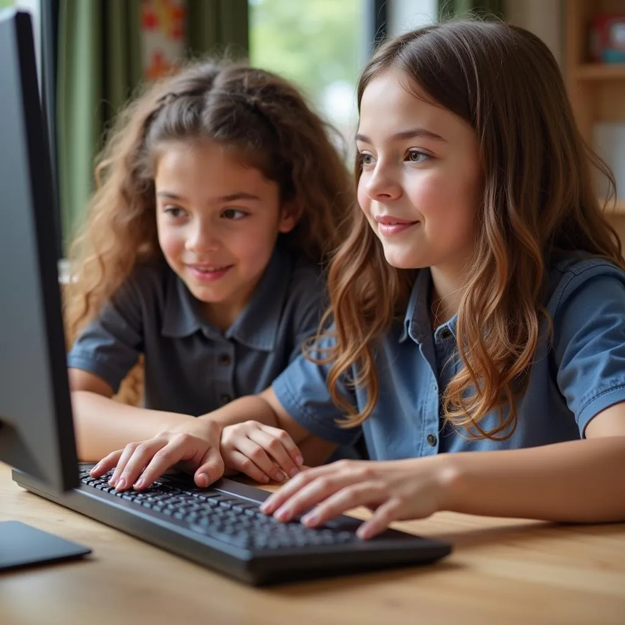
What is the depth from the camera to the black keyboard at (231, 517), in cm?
95.5
